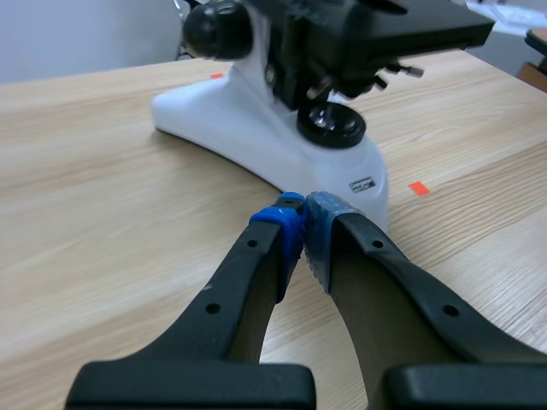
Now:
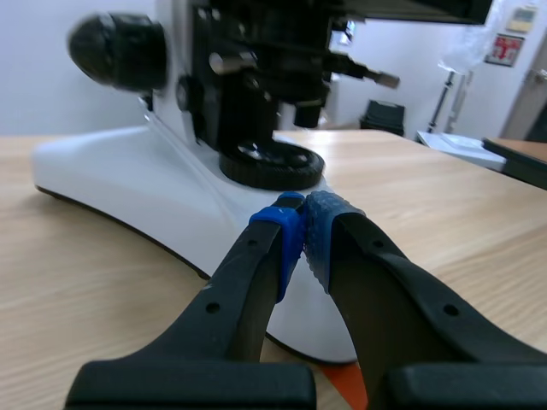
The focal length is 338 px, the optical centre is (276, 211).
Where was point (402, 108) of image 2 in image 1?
out of view
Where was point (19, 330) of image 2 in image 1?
[193, 228]
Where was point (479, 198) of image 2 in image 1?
[492, 116]
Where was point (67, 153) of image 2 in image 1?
[181, 107]
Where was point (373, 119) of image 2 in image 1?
out of view
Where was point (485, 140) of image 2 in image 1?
[529, 34]
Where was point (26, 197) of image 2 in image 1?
[148, 134]
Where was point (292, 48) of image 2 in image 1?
[352, 67]
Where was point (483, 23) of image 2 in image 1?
[482, 46]
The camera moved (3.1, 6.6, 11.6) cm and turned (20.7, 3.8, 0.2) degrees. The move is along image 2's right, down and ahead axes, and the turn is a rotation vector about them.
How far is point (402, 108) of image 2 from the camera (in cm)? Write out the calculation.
Match in image 1: out of view, so can't triangulate
Estimated depth ≈ 217.7 cm
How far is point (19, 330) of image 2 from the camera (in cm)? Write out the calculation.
Match in image 1: (193, 228)
Lens distortion: small
Without the rotation = (193, 228) rotated by (-20.7, -3.8, -0.2) degrees = (160, 361)
Disparity in x = 160 - 19 = 141 px
Pixels from centre = 160 - 276 = -116 px
Depth = (focal length · move right - pixels from centre · move ahead) / disparity = (338 · 3.1 - (-116) · 11.6) / 141 = (1047.8 - (-1345.6)) / 141 = 2393.4 / 141 = 17.0 cm
